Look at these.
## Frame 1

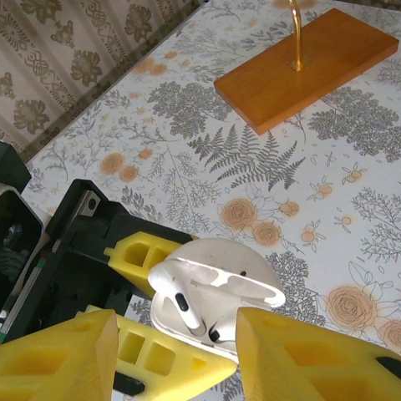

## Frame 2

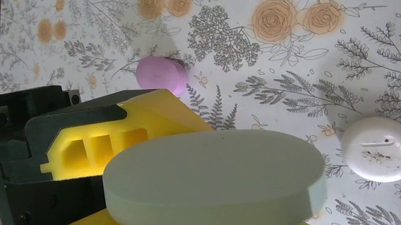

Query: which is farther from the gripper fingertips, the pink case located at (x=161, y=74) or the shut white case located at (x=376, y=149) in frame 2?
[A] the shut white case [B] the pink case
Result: [B] the pink case
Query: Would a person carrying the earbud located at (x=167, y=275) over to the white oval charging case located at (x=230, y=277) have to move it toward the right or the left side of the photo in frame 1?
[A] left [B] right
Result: [B] right
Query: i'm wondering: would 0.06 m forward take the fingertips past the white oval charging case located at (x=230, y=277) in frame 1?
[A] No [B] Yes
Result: [B] Yes
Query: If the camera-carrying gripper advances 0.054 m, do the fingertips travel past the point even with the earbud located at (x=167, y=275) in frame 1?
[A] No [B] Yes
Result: [B] Yes
